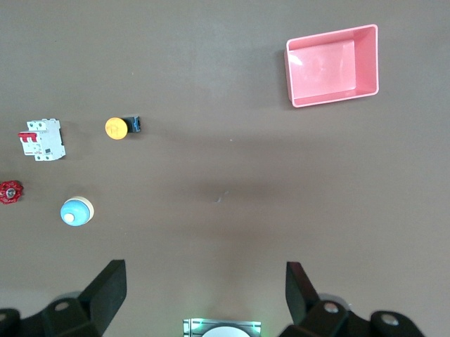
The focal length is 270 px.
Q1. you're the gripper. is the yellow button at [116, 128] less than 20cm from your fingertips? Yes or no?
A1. no

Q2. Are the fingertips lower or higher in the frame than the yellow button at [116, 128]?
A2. lower

